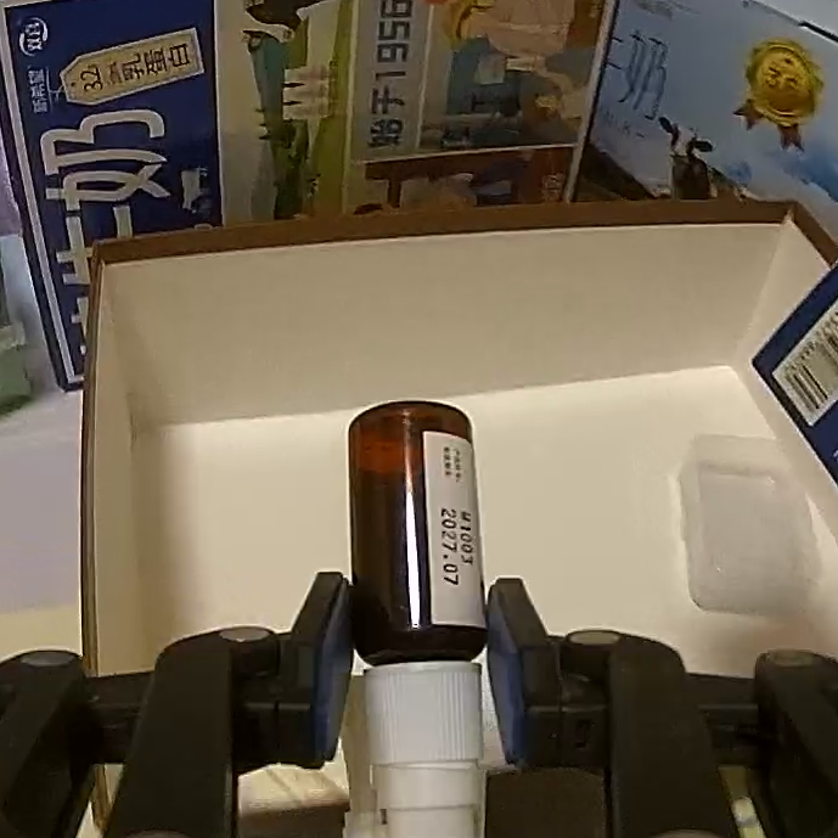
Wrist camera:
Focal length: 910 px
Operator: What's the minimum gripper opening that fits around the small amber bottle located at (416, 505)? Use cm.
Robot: About 2.1 cm
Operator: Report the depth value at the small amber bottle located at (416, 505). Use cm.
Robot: About 15.2 cm
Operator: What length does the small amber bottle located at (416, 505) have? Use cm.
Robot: About 4.5 cm
